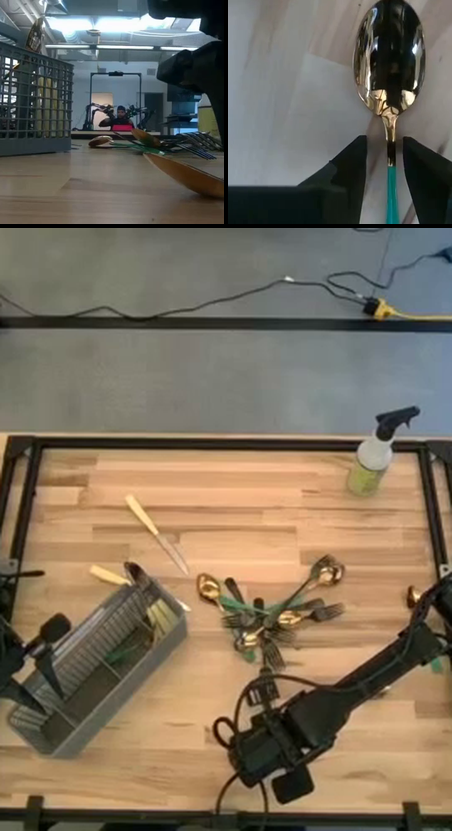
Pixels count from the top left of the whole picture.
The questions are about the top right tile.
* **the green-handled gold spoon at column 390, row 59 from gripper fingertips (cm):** 4.6
